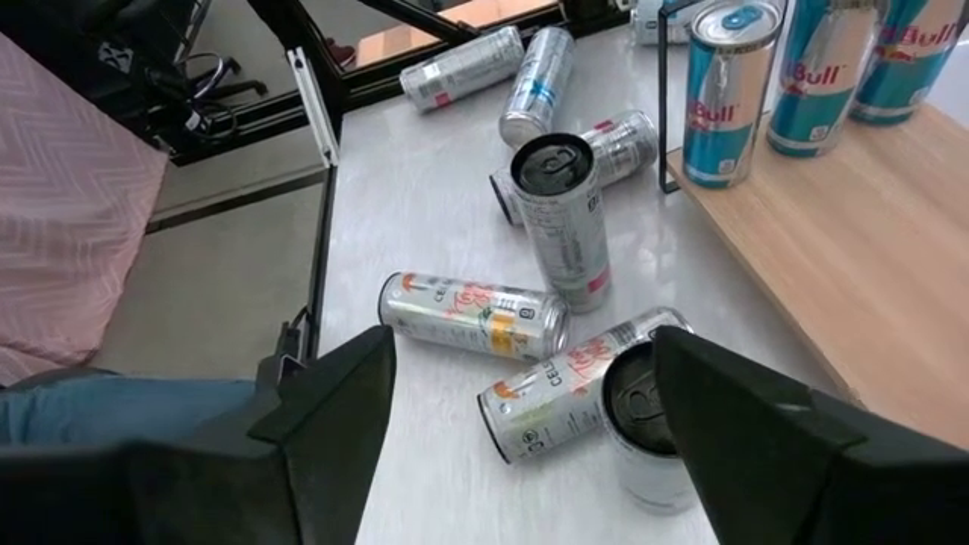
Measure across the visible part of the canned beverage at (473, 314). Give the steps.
Physical span ≈ 5.4 cm
Edge pixels: (468, 349), (479, 283)
Apparent span = sqrt((479 - 468)^2 + (349 - 283)^2) = 67 px
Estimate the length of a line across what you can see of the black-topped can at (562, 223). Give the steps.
Physical span ≈ 5.3 cm
Edge pixels: (527, 231), (603, 215)
Apparent span = sqrt((603 - 527)^2 + (231 - 215)^2) = 78 px
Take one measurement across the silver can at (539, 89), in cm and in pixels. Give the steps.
Physical span ≈ 5.1 cm
Edge pixels: (516, 80), (560, 97)
Apparent span = sqrt((560 - 516)^2 + (97 - 80)^2) = 47 px
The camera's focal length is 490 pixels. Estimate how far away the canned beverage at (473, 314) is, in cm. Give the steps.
Distance = focal length * physical span / apparent span = 490 * 5.4 / 67 = 39.5 cm
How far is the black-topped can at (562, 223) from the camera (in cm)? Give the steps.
Distance = focal length * physical span / apparent span = 490 * 5.3 / 78 = 33.3 cm
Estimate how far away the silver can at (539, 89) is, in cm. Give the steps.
Distance = focal length * physical span / apparent span = 490 * 5.1 / 47 = 53.2 cm
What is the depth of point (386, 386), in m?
0.10
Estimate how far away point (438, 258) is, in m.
0.51
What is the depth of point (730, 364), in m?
0.08
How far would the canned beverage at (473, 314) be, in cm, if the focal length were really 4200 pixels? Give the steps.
Distance = focal length * physical span / apparent span = 4200 * 5.4 / 67 = 338.5 cm
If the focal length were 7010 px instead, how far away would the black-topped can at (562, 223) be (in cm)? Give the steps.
Distance = focal length * physical span / apparent span = 7010 * 5.3 / 78 = 476.3 cm
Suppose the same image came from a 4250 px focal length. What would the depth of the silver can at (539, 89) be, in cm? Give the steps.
Distance = focal length * physical span / apparent span = 4250 * 5.1 / 47 = 461.2 cm
